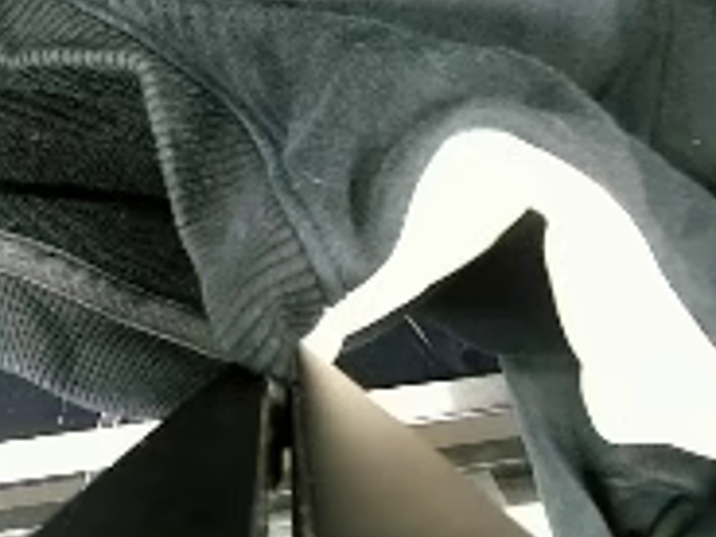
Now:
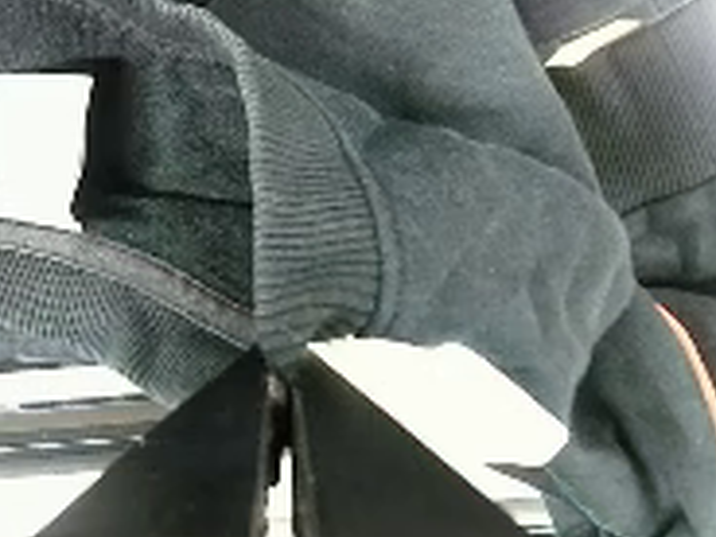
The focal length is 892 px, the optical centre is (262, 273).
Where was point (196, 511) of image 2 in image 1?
on the gripper
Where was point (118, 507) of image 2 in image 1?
on the gripper
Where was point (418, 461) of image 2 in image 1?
on the gripper
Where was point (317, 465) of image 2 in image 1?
on the gripper
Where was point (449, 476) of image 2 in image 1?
on the gripper
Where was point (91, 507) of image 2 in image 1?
on the gripper
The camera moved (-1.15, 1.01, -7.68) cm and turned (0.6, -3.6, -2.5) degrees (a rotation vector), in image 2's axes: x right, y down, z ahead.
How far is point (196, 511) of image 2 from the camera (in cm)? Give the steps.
Match in image 1: it moves with the camera, so can't triangulate
Depth by eye ~ 10.6 cm
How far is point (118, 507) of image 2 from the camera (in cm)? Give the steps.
Match in image 1: it moves with the camera, so can't triangulate
Depth by eye ~ 10.6 cm
